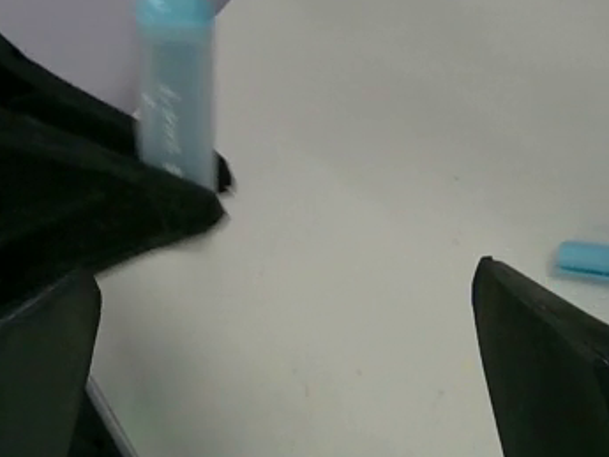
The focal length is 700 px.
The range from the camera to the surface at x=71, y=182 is 20.7 cm.
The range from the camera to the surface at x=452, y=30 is 52.8 cm.
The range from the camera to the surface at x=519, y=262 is 43.2 cm.
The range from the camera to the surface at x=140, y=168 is 21.0 cm.
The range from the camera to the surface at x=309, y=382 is 47.3 cm.
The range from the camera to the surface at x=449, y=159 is 48.6 cm.
